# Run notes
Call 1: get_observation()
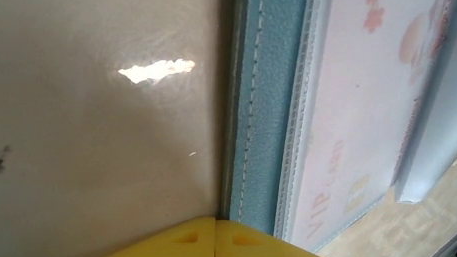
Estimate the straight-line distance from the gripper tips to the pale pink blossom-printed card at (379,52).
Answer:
6.0 cm
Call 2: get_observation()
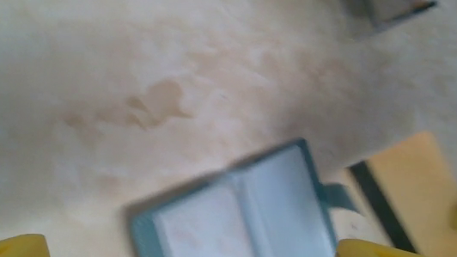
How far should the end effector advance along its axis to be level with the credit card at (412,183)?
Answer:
9.5 cm
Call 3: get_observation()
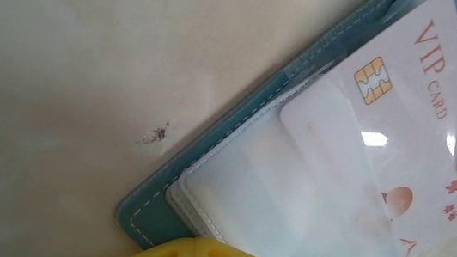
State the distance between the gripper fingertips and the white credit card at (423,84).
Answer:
8.2 cm
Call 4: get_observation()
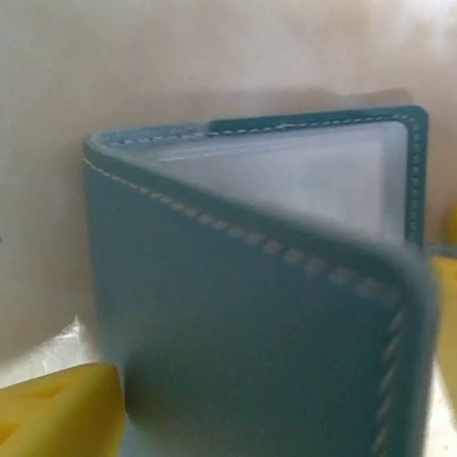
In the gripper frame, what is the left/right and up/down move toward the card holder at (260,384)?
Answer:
0.4 cm to the left / 2.0 cm up
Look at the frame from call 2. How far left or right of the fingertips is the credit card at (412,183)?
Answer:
12.9 cm to the right
